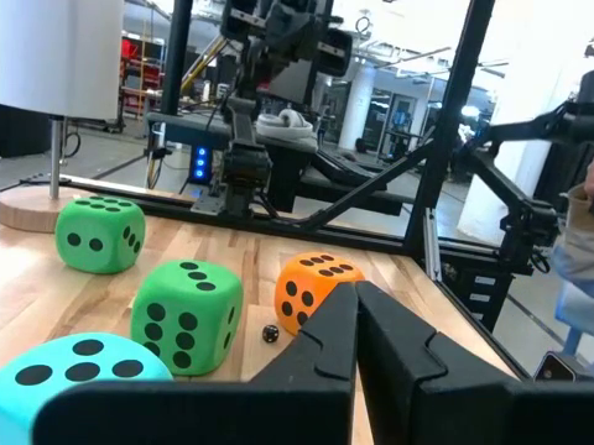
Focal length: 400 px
Which way is the teal die @ (83, 357) from the hand, and how far along each of the hand's axes? A rough figure will do. Write numbers in words.
Left: fifteen centimetres / down: ten centimetres / forward: ten centimetres
Looking at the image, is the orange die @ (313, 271) situated on the gripper's left or right?
Left
Along the line the hand is pointing, how far ahead of the fingertips does the orange die @ (313, 271) lie? A rough figure will do. Write numbers in words.
Thirty centimetres
